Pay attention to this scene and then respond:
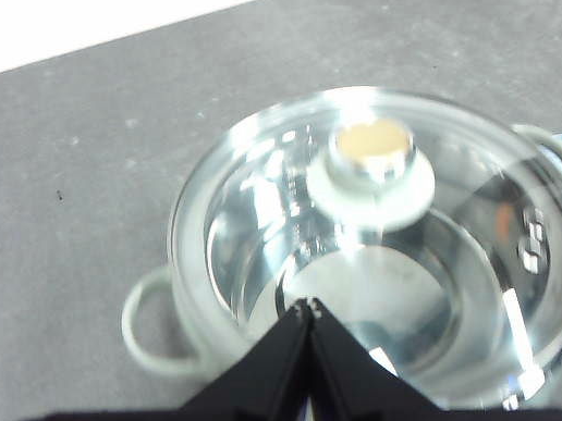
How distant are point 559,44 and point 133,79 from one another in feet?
1.809

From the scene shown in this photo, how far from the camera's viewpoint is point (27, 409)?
0.385 metres

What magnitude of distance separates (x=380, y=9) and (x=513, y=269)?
1.696ft

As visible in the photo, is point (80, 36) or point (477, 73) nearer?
point (477, 73)

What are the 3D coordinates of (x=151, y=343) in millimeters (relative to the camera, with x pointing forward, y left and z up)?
(411, 105, -109)

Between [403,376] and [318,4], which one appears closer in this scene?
[403,376]

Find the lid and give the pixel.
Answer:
(381, 248)

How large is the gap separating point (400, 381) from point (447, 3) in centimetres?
74.0

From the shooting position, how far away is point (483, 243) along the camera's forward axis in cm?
35.8

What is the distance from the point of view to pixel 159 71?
66.8 centimetres

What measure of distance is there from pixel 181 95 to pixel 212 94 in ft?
0.131

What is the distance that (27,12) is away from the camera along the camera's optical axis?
2.184ft

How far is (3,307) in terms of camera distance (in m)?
0.448

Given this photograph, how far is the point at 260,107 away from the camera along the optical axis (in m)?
0.594

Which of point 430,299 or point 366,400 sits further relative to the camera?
point 430,299

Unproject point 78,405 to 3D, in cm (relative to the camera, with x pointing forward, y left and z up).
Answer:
(38.3, 15.2, -14.8)

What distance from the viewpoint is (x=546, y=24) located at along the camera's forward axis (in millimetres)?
652

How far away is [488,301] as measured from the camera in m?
0.344
